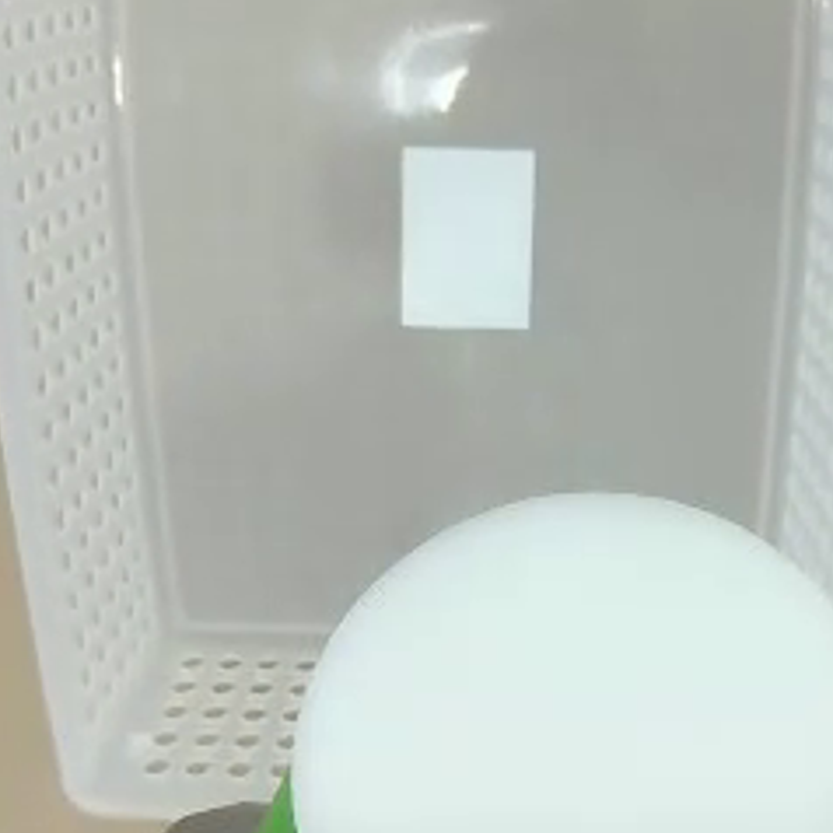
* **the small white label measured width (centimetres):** 4
